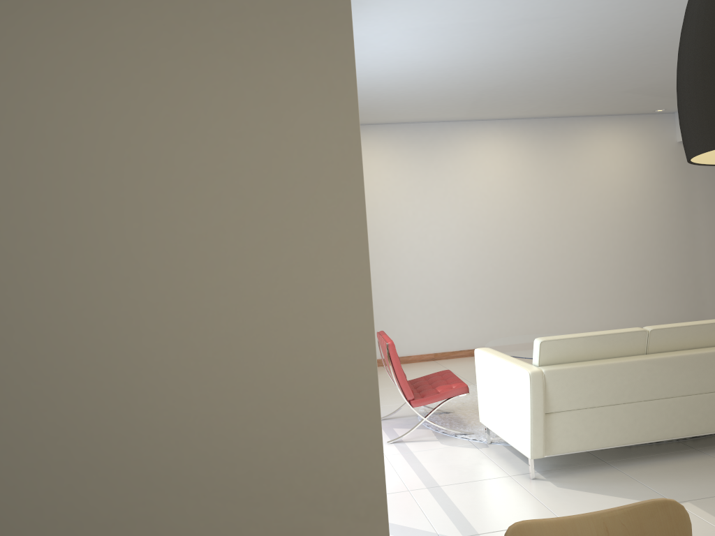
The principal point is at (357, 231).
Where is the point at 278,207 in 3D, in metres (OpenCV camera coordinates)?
(-0.27, -0.08, 2.14)

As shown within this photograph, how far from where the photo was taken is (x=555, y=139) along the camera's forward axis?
863cm

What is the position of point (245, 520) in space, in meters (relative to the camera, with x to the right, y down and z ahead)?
(-0.38, 0.98, 2.09)

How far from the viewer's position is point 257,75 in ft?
7.03

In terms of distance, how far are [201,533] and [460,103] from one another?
20.0ft

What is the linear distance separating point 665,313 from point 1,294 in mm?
8875

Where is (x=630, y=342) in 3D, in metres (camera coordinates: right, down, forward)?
(1.81, 0.74, 4.10)

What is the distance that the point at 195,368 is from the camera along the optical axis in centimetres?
207

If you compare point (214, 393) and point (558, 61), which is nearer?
point (214, 393)

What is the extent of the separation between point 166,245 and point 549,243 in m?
7.28

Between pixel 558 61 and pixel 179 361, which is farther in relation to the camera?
pixel 558 61

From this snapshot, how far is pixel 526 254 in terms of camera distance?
27.9 feet

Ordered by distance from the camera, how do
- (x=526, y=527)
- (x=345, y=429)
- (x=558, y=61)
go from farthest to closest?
(x=558, y=61) > (x=345, y=429) > (x=526, y=527)

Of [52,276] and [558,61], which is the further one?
[558,61]

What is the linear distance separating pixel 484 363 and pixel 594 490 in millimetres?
1160

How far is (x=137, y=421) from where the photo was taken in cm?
204

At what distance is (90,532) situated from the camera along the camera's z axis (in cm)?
200

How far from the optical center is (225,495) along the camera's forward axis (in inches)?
81.9

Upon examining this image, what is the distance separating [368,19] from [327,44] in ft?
7.68

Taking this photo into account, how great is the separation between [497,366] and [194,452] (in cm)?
281

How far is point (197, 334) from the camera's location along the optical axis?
81.9 inches

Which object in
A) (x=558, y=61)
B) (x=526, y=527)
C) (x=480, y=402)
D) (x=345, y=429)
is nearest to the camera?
(x=526, y=527)

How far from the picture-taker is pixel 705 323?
4175 mm
